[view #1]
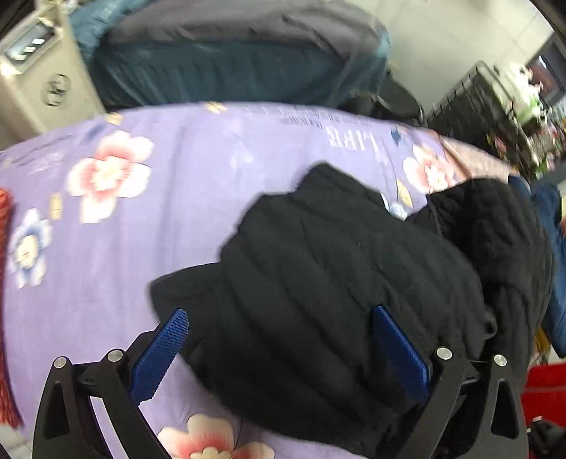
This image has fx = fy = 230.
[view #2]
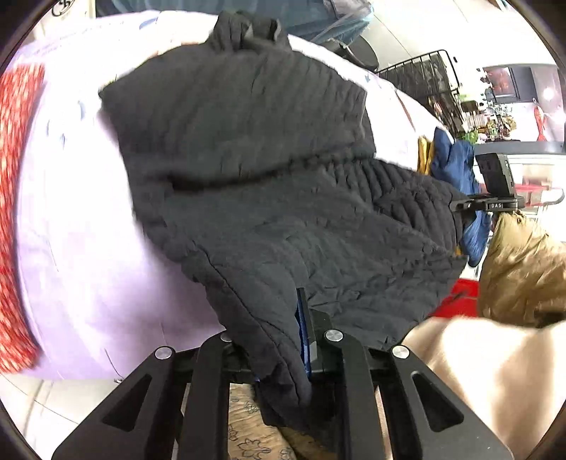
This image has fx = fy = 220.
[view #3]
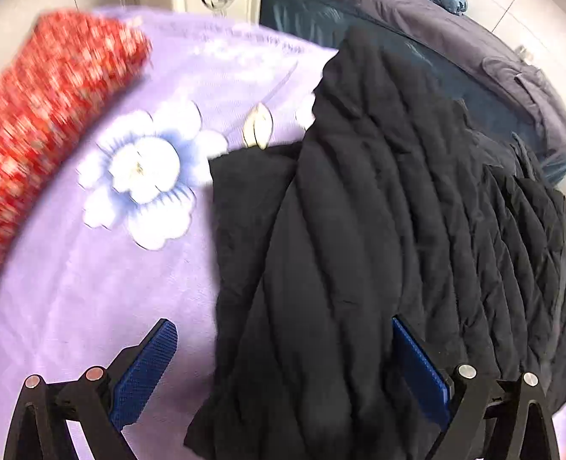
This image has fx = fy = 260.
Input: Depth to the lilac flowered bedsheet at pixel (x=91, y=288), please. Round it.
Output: 15 centimeters
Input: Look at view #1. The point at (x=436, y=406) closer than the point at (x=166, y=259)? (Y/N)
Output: Y
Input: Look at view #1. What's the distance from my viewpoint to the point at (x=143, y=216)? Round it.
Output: 25 centimeters
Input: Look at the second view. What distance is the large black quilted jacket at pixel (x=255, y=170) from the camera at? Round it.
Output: 27 centimeters
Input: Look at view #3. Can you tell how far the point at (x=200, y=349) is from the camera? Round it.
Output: 15 centimeters
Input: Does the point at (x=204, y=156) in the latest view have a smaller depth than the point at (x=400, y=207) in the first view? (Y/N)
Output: Y
